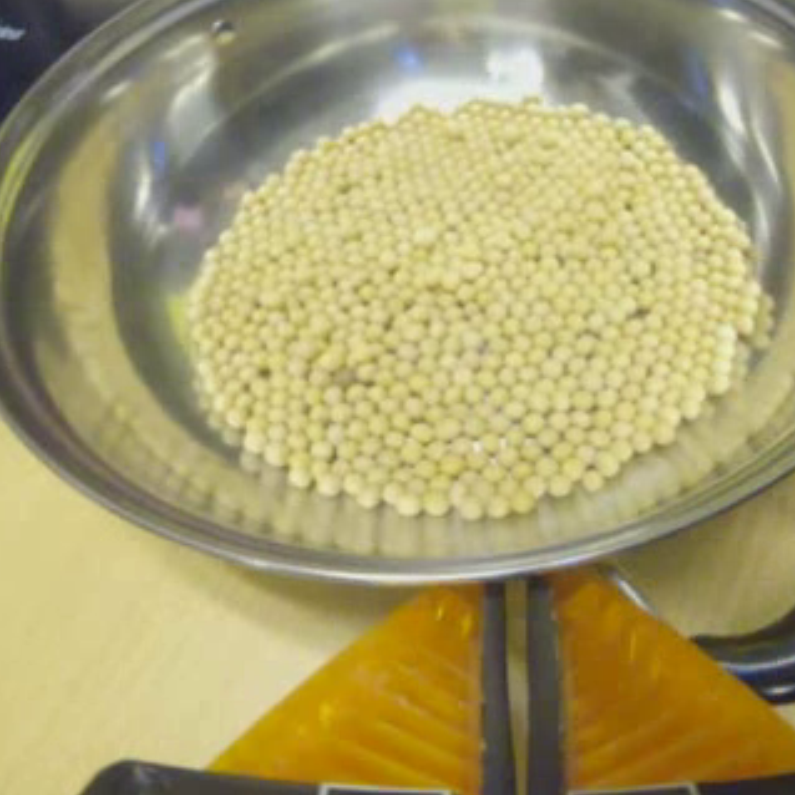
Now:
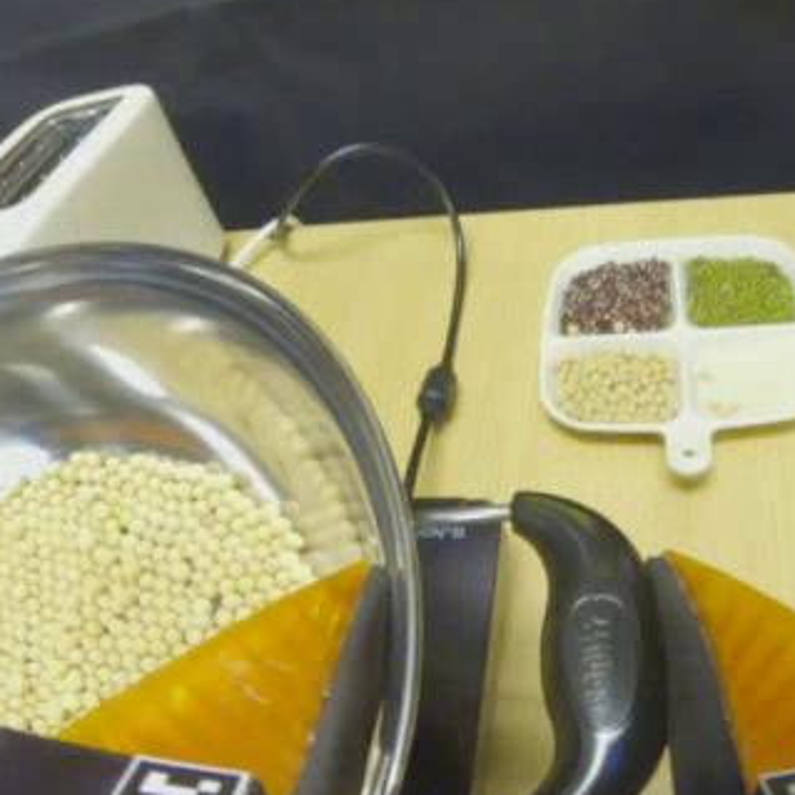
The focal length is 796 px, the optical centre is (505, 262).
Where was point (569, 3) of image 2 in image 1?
out of view
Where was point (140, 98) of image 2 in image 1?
out of view
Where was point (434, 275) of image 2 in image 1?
out of view
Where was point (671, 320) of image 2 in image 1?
out of view
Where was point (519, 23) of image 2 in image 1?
out of view
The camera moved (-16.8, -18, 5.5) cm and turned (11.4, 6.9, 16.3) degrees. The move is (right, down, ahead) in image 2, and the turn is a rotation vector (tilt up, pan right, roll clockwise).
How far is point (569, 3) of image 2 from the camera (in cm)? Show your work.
In image 1: out of view, so can't triangulate
Depth by eye ≈ 58.2 cm
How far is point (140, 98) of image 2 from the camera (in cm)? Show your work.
In image 1: out of view, so can't triangulate
Depth by eye ≈ 48.5 cm
